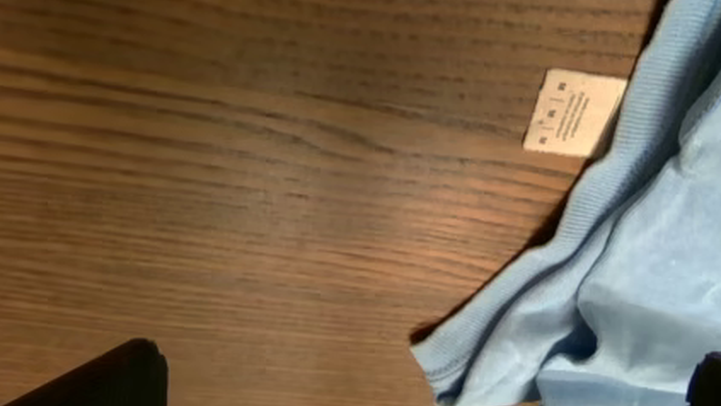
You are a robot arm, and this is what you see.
Query: Compared with the small white tag at (x=570, y=111), is the spot at (x=270, y=304) closer to the camera? Write 1 for yes and 0 for no.
Result: 0
Query: Where along the depth axis is the spot at (x=312, y=403), counting from the camera? Round it. Reply in plain English.
Result: I'd say 24 cm.
Query: I'd like to know the distance between the small white tag at (x=570, y=111) and the spot at (x=459, y=173). Round it. Reply in plain English.
Result: About 4 cm, straight-line.
Query: Depth-wise, the spot at (x=459, y=173) or the spot at (x=592, y=62): which comes first? Reply in plain English.
Result: The spot at (x=592, y=62) sits closer.
Query: how far away is the spot at (x=546, y=7) from the camera in this shot
Round it. Reply in plain English.
Result: It's roughly 13 cm from the lens.
Query: Where along the depth axis is the spot at (x=483, y=48), counting from the camera? Round it. Reply in plain English.
Result: 14 cm from the camera.
